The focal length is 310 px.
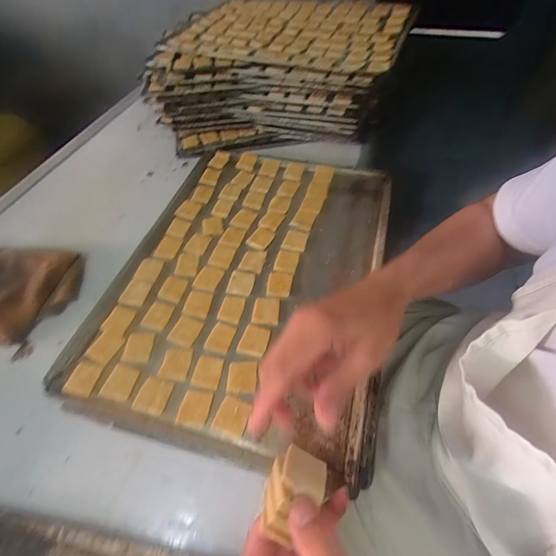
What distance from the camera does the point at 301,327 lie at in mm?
240

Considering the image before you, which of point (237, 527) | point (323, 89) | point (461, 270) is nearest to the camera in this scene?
point (237, 527)

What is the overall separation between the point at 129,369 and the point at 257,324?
151mm

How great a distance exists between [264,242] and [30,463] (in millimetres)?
366

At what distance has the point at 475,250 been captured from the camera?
0.360 m

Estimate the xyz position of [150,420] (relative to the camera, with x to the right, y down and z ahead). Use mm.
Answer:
(-130, 145, 314)

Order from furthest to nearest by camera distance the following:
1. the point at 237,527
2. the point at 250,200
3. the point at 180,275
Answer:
the point at 250,200
the point at 180,275
the point at 237,527

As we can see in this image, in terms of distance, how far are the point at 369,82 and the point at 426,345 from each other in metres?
0.458

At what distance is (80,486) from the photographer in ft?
1.027

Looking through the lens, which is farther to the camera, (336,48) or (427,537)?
(336,48)

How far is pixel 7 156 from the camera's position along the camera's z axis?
1.543m

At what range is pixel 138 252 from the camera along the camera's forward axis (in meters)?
0.445

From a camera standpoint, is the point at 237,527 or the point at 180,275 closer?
the point at 237,527

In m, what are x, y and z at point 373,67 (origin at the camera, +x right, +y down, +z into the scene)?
(0.169, -0.372, 0.543)

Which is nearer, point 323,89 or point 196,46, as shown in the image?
point 323,89

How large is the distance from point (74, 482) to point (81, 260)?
29.8 centimetres

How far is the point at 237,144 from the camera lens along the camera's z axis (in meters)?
0.665

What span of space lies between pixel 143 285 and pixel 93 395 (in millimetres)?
144

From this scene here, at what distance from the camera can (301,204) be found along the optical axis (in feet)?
1.610

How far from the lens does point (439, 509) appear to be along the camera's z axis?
362 mm

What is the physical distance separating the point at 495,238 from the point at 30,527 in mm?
564

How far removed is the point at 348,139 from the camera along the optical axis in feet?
2.052

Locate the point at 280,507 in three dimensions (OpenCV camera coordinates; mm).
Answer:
(1, 147, 198)
